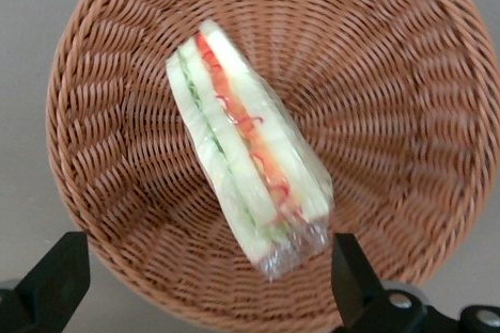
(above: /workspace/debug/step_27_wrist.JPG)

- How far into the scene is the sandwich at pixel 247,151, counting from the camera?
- 0.221 m
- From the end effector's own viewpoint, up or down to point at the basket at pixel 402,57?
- up
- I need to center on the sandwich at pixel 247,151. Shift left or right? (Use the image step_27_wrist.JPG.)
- right
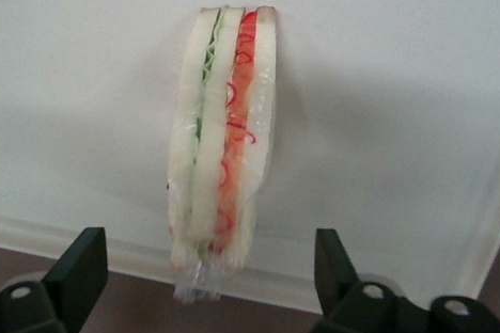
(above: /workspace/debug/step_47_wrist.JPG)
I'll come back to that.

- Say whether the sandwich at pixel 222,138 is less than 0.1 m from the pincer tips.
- yes
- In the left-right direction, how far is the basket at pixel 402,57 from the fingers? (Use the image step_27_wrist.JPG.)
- right by 0.126 m
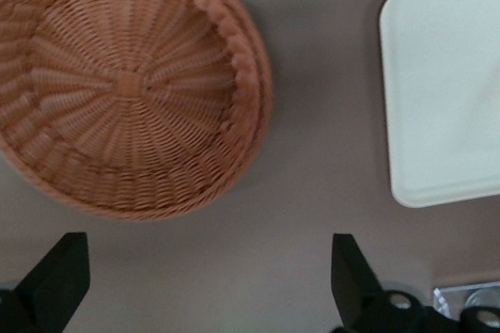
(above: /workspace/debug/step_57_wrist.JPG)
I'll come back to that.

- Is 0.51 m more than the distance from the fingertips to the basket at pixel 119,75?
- yes
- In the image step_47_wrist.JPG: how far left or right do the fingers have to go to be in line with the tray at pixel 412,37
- right by 0.115 m
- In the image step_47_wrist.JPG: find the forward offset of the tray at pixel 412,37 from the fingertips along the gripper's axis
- 0.101 m
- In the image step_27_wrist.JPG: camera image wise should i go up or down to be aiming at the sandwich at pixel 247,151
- up
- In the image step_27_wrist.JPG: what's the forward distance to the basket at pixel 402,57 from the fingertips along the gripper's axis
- 0.144 m
